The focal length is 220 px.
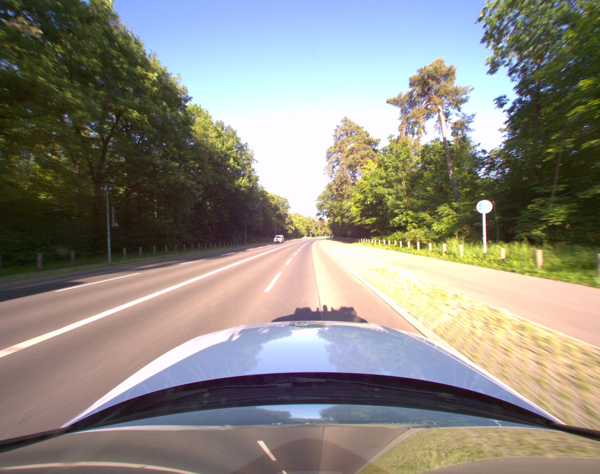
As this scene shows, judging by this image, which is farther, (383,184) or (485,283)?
(383,184)

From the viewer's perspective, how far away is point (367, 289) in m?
6.36

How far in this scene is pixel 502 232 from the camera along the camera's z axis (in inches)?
608

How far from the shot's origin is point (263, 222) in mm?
74676

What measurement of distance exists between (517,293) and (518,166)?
13119 mm

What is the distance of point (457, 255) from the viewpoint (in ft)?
39.7

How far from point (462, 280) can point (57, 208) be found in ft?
131

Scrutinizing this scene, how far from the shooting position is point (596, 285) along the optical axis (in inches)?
233

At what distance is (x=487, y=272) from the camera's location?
827 cm

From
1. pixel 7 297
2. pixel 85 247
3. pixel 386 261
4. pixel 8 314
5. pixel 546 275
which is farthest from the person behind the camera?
pixel 85 247

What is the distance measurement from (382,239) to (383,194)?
5.24m

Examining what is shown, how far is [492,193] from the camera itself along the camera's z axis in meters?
14.0

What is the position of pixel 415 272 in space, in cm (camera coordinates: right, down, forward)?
(436, 143, 880)

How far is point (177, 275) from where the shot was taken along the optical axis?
8.99m

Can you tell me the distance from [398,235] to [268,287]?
63.9ft

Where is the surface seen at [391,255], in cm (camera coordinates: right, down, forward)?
(611, 138, 1565)

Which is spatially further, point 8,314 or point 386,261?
point 386,261

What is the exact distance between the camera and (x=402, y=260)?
41.7ft

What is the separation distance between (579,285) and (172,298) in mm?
10685

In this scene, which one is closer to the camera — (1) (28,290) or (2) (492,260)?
(1) (28,290)

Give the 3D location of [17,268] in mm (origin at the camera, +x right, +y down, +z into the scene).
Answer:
(-14959, 1705, 11688)

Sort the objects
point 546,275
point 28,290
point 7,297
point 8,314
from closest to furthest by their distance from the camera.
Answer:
point 8,314, point 7,297, point 28,290, point 546,275

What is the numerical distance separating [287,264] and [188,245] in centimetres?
2324
